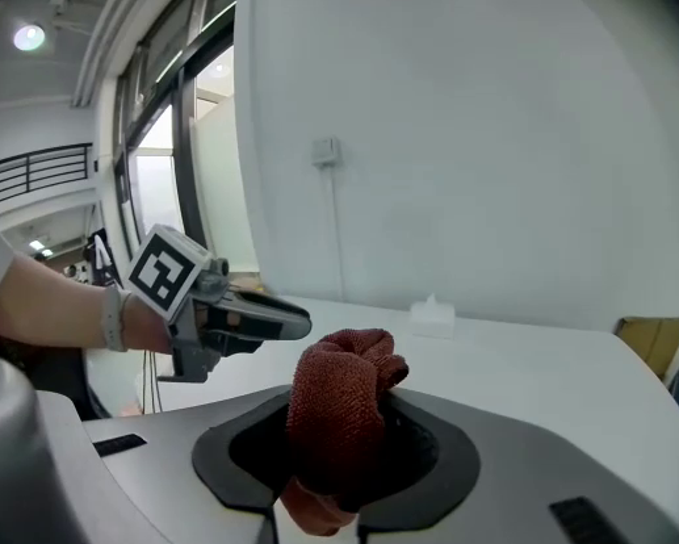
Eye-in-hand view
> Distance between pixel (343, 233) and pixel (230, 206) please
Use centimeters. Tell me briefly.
Looks like 93.0 cm.
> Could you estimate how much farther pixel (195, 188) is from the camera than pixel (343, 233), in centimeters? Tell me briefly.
Roughly 58.0 cm farther from the camera.
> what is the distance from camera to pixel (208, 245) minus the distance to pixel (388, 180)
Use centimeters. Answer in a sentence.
Pixel (208, 245) sits 76.6 cm further back.
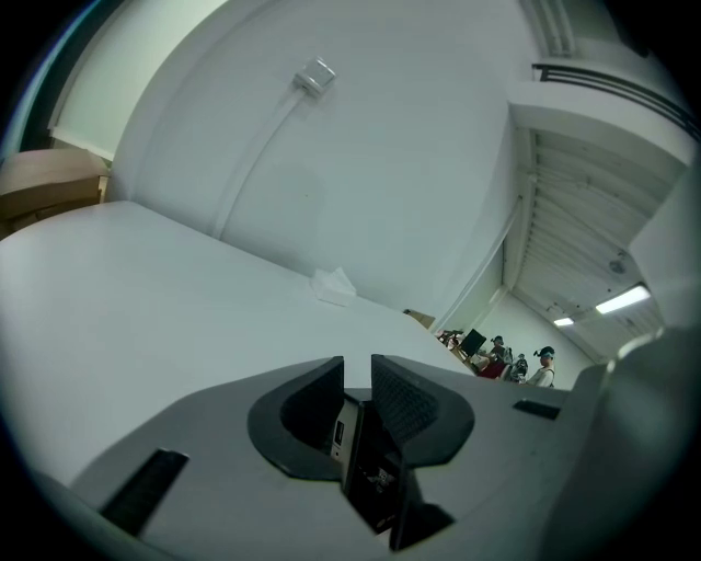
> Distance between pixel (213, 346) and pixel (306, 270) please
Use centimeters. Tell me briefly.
Looks like 43.2 cm.
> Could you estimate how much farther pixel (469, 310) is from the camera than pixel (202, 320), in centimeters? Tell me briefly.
Roughly 276.5 cm farther from the camera.
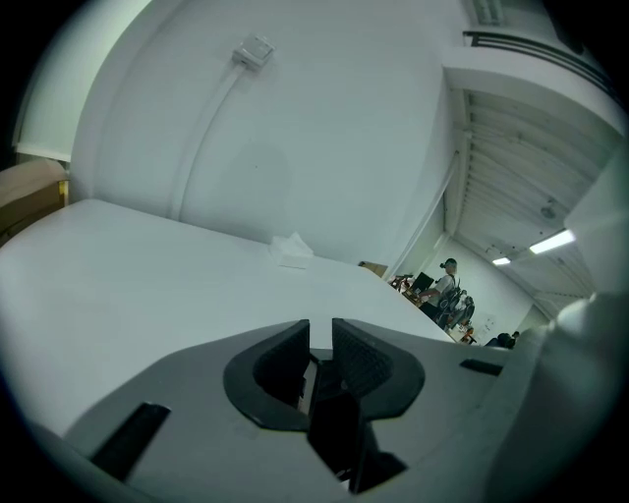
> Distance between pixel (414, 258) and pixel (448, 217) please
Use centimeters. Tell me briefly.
Looks like 148.1 cm.
